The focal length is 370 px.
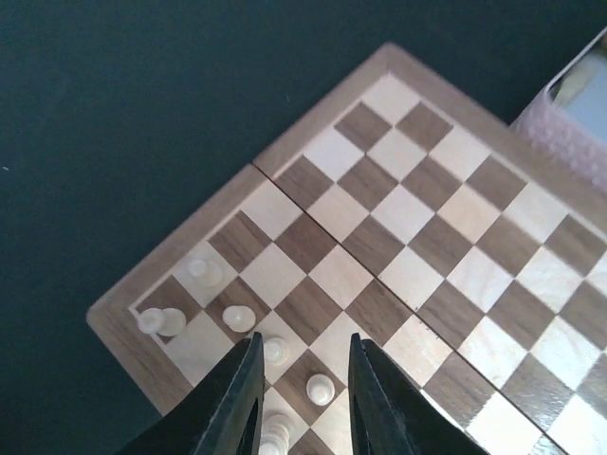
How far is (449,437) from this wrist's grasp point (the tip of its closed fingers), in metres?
0.049

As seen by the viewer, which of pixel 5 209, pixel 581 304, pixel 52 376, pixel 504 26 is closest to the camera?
pixel 581 304

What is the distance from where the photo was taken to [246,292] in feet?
0.746

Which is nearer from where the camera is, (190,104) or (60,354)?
(60,354)

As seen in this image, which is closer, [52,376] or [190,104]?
[52,376]

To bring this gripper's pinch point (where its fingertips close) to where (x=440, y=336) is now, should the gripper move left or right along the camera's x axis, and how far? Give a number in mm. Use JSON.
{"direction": "right", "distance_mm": 78}

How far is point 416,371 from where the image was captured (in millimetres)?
211

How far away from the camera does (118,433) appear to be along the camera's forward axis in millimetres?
228

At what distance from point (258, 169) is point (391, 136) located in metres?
0.094

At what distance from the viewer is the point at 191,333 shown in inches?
8.73

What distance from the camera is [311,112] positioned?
26.3 centimetres

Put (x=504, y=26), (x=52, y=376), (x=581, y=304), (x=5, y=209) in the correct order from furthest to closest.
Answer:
1. (x=504, y=26)
2. (x=5, y=209)
3. (x=52, y=376)
4. (x=581, y=304)

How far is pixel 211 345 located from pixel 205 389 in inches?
6.46

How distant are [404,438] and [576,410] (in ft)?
0.704

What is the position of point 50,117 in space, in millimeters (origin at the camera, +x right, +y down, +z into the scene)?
(-206, -92, 298)

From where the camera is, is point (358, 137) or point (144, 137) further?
point (144, 137)

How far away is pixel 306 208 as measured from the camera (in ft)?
0.793

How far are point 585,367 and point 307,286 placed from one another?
165mm

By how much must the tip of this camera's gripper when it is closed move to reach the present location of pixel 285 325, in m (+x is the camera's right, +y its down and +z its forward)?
(-0.013, 0.024, 0.125)

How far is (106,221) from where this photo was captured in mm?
270

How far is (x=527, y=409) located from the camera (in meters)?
0.203

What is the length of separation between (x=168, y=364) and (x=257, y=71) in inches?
9.08

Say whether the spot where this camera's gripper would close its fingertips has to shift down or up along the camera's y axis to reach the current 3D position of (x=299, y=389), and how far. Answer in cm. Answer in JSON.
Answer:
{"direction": "down", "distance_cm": 5.7}

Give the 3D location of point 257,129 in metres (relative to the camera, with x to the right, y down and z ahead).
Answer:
(-0.037, -0.078, 0.289)

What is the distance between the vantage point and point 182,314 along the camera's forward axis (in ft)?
0.730

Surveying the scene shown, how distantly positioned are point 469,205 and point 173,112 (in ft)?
0.764

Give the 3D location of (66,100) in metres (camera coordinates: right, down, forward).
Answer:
(-0.196, -0.107, 0.303)
